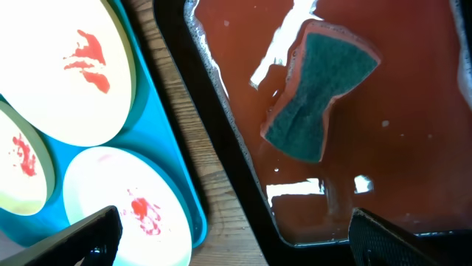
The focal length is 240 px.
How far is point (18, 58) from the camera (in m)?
0.258
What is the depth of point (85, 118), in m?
0.268
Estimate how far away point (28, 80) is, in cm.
26.8
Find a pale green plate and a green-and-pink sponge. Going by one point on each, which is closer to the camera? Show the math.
Pale green plate: at (66, 70), depth ~ 25.0 cm
Green-and-pink sponge: at (321, 96), depth ~ 16.5 cm
Compare the depths: 16.5 < 25.0
Answer: green-and-pink sponge
